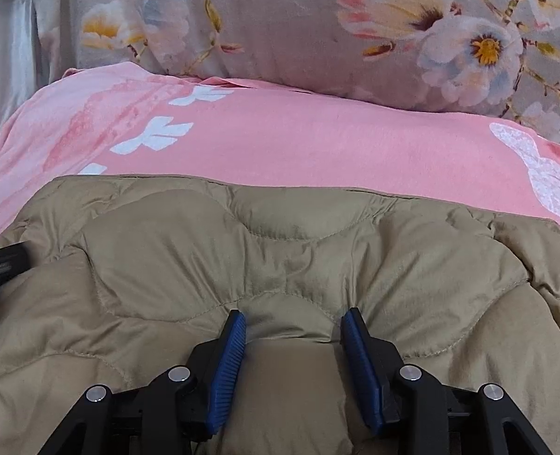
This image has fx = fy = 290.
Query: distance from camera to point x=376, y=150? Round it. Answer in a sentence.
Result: Relative to the camera, point x=376, y=150 sits at a depth of 32 centimeters.
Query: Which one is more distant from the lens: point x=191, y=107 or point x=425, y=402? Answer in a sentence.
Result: Of the two, point x=191, y=107 and point x=425, y=402, the farther is point x=191, y=107.
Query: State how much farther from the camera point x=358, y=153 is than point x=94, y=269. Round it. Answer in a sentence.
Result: Along the viewing axis, point x=358, y=153 lies beyond point x=94, y=269 by 20 centimeters.
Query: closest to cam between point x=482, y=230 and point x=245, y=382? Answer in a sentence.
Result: Checking point x=482, y=230 against point x=245, y=382, the one with less depth is point x=245, y=382.
